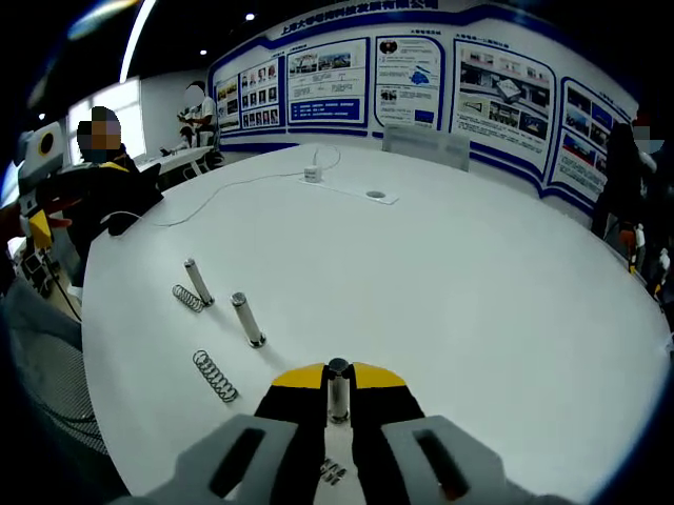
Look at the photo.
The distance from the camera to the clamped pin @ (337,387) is eleven centimetres.
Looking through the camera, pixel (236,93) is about two hundred sixty-two centimetres away.
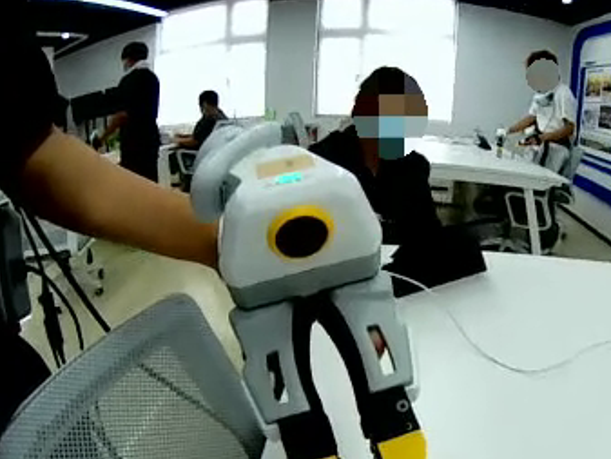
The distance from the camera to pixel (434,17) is four hundred centimetres.
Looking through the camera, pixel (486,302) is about fifty-seven centimetres away.
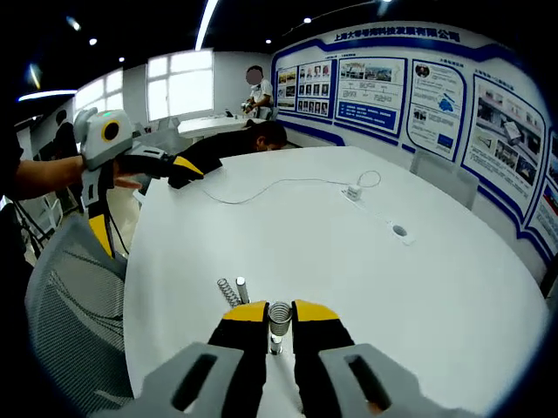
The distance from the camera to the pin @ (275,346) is sixteen centimetres.
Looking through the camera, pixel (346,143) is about two hundred fifty-five centimetres away.
